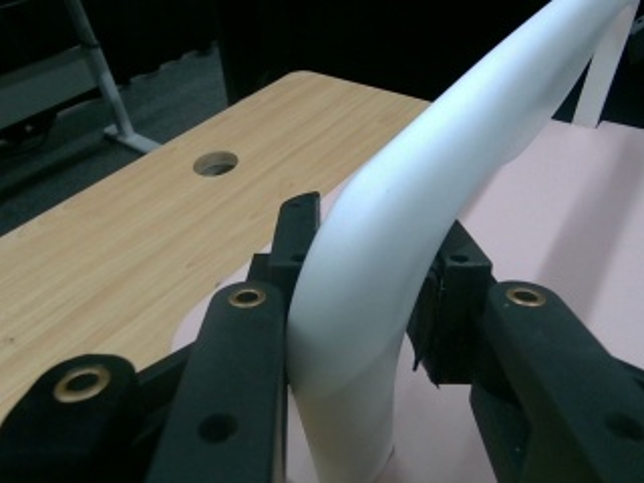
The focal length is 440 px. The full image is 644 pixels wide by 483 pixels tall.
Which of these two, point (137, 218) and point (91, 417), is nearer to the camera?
point (91, 417)

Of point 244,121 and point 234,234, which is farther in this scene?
point 244,121

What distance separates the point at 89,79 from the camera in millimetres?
1662

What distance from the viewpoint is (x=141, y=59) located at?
7.537 feet

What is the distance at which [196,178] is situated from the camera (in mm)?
470

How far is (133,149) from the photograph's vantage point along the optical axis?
1803 mm

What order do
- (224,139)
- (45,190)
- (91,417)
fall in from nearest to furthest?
(91,417), (224,139), (45,190)

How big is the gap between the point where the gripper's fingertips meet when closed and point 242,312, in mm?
42

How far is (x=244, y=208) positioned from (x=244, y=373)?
375 millimetres

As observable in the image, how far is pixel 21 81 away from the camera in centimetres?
148.8

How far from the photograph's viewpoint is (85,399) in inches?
2.30

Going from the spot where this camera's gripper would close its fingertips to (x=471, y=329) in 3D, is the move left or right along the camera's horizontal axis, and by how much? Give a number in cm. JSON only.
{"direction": "right", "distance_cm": 2.3}

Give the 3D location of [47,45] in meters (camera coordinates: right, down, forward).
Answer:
(-1.137, -0.813, 1.816)

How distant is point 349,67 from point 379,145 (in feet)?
2.910

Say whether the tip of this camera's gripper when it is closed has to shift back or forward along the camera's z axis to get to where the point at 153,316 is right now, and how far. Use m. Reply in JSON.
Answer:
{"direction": "forward", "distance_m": 0.228}

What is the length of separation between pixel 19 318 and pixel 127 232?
4.41 inches

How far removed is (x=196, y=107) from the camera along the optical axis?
81.16 inches

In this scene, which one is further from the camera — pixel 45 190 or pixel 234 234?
pixel 45 190

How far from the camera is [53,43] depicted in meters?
1.828

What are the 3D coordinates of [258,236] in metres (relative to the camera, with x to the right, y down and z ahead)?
(-0.057, -0.005, 0.396)

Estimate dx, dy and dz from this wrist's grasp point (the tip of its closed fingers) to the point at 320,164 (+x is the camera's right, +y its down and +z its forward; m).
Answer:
(-0.008, -0.079, 0.366)

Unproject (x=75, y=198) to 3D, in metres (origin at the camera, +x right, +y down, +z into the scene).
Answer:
(-0.257, -0.045, 0.458)

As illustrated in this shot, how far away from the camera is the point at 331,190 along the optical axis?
0.439m

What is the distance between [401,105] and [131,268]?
37.9 cm

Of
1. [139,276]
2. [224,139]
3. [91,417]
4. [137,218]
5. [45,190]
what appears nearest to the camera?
[91,417]

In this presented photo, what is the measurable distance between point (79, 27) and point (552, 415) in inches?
73.76

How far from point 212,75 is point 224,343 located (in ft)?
8.233
